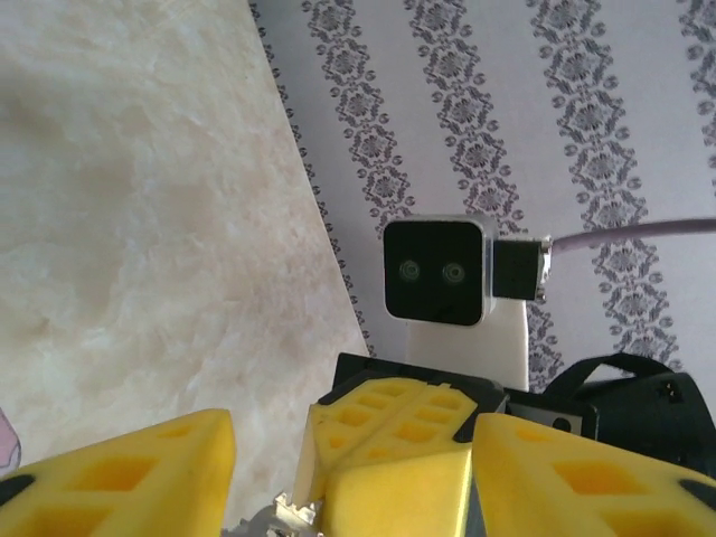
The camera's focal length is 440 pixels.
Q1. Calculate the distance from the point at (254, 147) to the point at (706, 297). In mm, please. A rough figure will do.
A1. 559 mm.

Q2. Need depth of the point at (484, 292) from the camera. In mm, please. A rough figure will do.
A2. 165 mm.

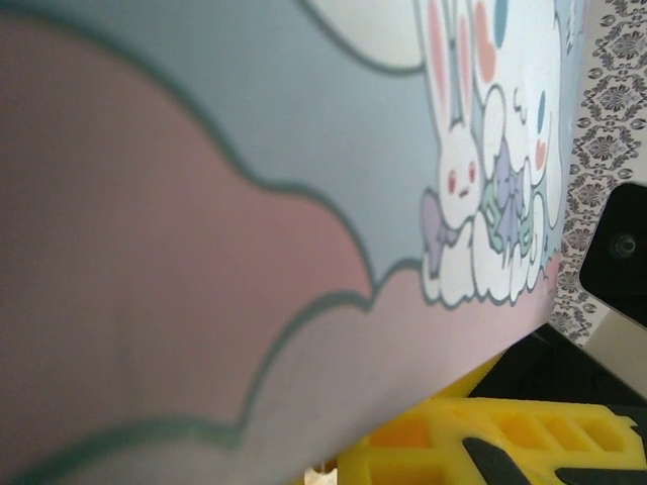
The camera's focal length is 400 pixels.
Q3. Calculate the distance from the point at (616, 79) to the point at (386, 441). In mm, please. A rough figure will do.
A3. 596 mm.

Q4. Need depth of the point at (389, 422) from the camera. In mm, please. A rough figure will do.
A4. 70 mm.

